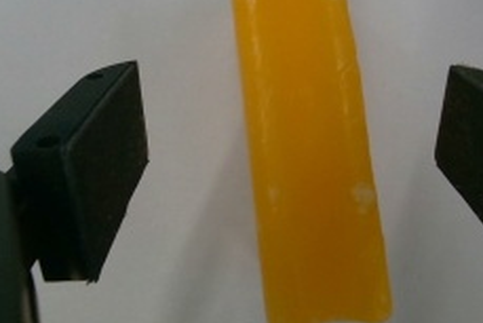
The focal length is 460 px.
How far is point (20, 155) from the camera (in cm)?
7.2
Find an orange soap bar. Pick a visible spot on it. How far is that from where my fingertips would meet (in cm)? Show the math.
Where the fingertips would meet: pixel (281, 85), depth ≈ 10.8 cm
Orange soap bar: pixel (321, 250), depth ≈ 10.3 cm
Forward = object depth − fingertip depth = 10.3 − 10.8 = -0.5 cm
Right of the fingertips ≈ 0.9 cm
Down from the fingertips ≈ 3.7 cm
Total distance = √(forward² + right² + down²) = √((-0.5)² + 0.9² + 3.7²) = 3.8 cm
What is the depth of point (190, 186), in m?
0.170
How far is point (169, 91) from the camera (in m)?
0.175
